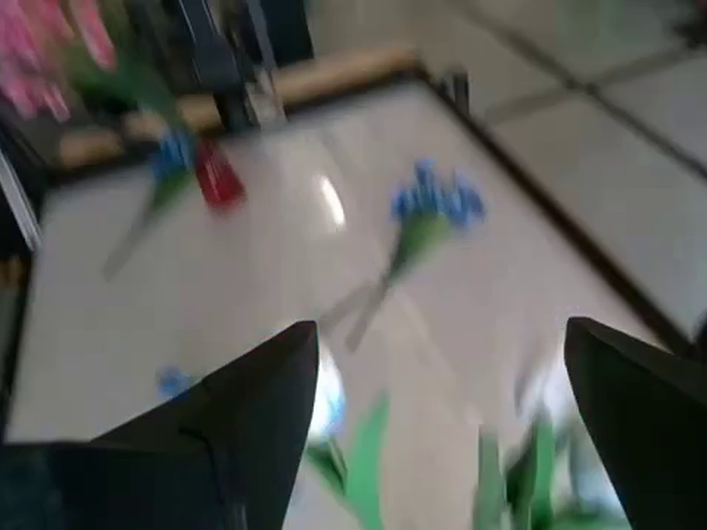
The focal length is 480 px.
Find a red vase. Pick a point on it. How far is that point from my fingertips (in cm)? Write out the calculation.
Where the fingertips would meet: pixel (436, 344), depth ~ 10.9 cm
Red vase: pixel (221, 186), depth ~ 73.1 cm
Forward = object depth - fingertip depth = 73.1 - 10.9 = 62.2 cm
Right of the fingertips ~ -26.8 cm
Down from the fingertips ~ -13.6 cm
Total distance = sqrt(forward**2 + right**2 + down**2) = sqrt(62.2**2 + (-26.8)**2 + (-13.6)**2) = 69.1 cm
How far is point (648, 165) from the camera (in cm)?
193.7
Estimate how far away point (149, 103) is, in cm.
60.1
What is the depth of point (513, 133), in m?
2.157
